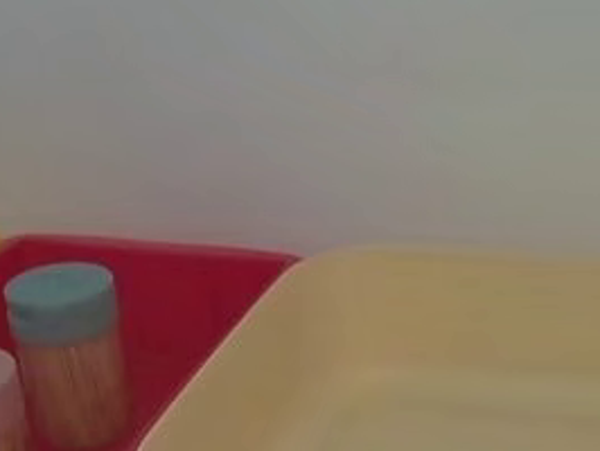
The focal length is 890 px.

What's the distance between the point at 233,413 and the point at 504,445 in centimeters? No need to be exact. 14 cm.
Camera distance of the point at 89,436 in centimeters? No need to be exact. 43 cm.
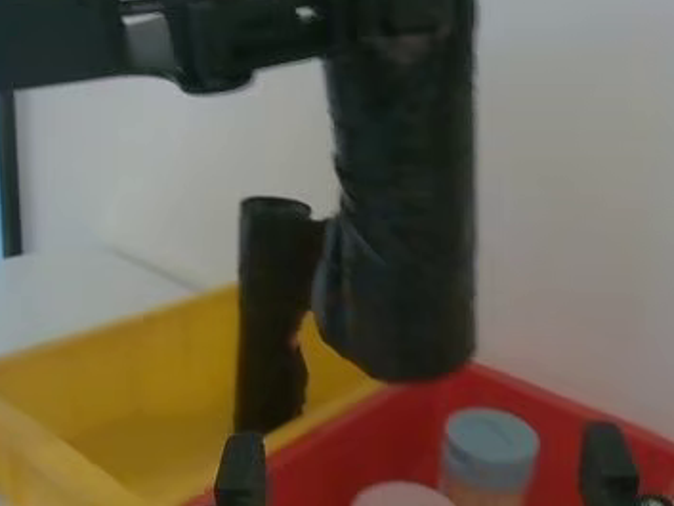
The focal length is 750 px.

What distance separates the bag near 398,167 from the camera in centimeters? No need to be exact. 26 cm.
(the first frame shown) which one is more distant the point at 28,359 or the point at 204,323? The point at 204,323.
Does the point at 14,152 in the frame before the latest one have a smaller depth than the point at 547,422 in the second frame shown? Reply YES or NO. NO.
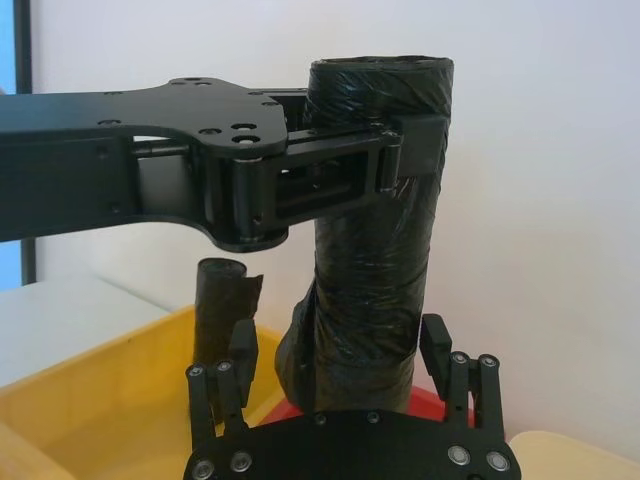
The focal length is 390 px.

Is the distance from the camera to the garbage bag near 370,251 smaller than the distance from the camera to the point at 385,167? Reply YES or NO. NO.
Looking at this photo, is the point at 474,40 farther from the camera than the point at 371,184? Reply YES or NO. YES.
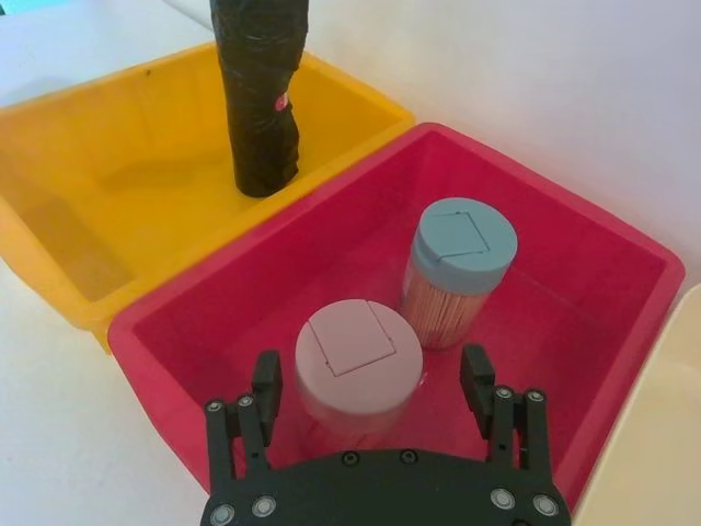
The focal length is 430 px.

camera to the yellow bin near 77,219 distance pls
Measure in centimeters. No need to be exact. 31 cm.
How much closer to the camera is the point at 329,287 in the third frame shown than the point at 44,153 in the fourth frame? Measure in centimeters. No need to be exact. 14 cm.
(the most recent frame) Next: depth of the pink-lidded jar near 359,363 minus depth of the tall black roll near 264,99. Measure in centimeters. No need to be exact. -11 cm.
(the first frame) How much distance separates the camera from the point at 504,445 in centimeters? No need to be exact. 43 cm.
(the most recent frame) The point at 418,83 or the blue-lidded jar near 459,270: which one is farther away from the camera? The point at 418,83.
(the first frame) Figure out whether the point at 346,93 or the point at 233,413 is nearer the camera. The point at 233,413.
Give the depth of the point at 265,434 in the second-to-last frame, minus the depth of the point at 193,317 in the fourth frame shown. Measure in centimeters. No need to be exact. -12 cm.
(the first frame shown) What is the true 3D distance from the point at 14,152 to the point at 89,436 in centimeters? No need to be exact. 25 cm.
